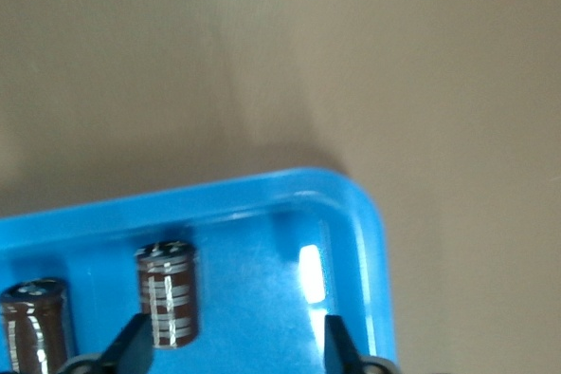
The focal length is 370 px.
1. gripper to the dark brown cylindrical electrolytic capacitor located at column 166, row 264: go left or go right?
Left
